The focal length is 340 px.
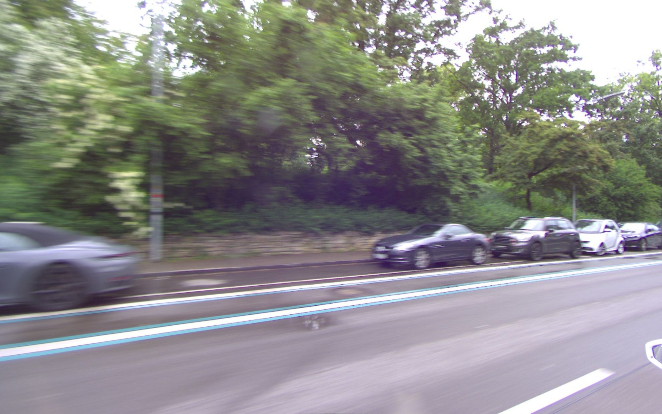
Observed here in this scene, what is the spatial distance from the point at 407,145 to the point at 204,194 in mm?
7809

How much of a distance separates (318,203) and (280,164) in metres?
2.59

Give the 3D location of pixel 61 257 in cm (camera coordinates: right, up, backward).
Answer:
(-426, -73, -532)

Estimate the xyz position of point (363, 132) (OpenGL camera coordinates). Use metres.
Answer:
(1.27, 3.10, -14.31)

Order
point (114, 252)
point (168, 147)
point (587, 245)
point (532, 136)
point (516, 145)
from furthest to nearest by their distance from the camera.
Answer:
point (516, 145) > point (532, 136) > point (587, 245) > point (168, 147) > point (114, 252)

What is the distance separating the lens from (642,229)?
1762cm

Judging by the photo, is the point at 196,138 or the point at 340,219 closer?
the point at 196,138

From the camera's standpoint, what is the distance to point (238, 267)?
900 centimetres

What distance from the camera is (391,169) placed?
1416 centimetres

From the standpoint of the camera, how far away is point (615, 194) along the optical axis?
79.8ft

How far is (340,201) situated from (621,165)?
22.7 meters

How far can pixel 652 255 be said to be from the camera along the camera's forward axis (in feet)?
43.5

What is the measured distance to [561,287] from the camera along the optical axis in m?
7.01

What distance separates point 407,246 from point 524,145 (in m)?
13.9

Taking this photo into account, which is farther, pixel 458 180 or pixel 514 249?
pixel 458 180

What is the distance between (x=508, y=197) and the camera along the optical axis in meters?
22.0

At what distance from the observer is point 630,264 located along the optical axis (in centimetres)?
1058

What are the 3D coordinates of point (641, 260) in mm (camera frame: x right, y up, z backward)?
(10277, -1655, -11335)

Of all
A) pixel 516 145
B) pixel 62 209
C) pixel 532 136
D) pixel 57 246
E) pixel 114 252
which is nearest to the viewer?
pixel 57 246

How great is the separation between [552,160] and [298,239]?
15637 mm

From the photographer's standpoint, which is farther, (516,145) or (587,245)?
(516,145)

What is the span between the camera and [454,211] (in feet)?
49.7

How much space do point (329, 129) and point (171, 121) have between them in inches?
191
